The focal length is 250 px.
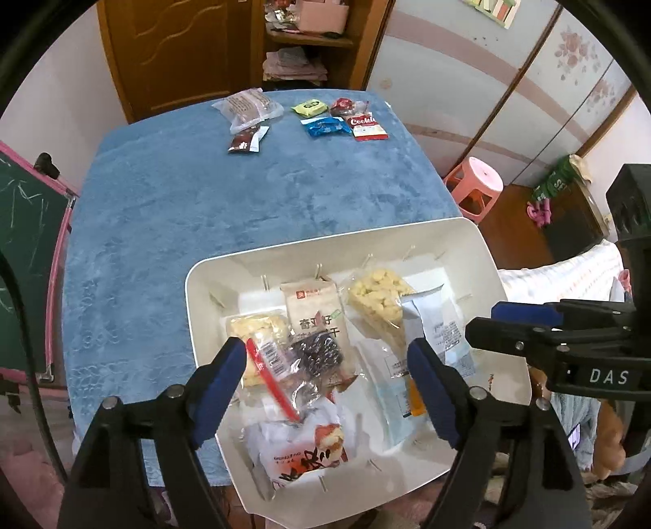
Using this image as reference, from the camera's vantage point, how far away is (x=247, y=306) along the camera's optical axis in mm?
267

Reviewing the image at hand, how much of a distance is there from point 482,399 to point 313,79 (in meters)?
1.245

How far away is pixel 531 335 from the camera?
0.090 m

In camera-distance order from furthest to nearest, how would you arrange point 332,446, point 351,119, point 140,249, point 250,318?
point 351,119 > point 140,249 > point 250,318 > point 332,446

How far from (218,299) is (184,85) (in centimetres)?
153.3

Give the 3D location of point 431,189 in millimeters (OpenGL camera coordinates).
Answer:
(184, 149, -382)

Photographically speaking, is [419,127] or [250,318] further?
[419,127]

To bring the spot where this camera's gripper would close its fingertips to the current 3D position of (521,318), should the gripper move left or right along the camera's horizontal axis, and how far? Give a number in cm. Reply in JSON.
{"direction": "right", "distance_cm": 14.3}

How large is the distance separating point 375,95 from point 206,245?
0.525 metres

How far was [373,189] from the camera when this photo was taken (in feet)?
1.173

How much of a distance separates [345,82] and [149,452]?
1138mm

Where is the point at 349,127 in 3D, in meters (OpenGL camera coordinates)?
(0.048, 0.274, -0.401)

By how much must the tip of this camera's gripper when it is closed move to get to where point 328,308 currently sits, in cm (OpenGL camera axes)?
(0.5, 0.0, -13.4)

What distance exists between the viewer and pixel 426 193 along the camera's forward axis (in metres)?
0.375

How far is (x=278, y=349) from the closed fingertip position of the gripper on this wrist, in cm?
10.6

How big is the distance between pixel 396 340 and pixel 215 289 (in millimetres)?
186

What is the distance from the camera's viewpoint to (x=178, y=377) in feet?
0.736

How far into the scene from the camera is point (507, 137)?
1.029m

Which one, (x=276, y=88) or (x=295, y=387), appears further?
(x=276, y=88)

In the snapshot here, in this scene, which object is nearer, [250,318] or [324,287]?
[250,318]

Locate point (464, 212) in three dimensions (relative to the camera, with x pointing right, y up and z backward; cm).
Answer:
(78.1, 35.4, -120.8)

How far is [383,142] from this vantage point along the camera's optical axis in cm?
40.7

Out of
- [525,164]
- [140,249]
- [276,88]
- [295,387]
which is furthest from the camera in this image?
[525,164]

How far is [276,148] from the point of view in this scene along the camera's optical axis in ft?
1.180

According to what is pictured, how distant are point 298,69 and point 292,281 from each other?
1.095 m

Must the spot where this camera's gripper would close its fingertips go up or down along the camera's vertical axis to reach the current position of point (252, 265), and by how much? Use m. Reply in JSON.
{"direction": "up", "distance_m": 0.044}

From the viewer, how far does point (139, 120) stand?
1.045 metres
